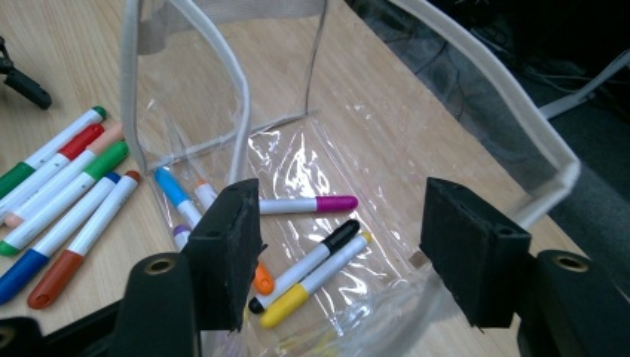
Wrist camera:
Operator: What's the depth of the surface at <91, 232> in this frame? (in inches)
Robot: Depth: 11.1 inches.
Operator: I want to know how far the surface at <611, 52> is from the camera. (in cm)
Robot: Roughly 162.7 centimeters from the viewpoint.
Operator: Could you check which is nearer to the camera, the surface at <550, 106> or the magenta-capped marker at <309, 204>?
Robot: The magenta-capped marker at <309, 204> is nearer the lens.
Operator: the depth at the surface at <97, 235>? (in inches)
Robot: I'd estimate 11.2 inches.
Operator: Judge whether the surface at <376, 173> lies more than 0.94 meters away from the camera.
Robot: no
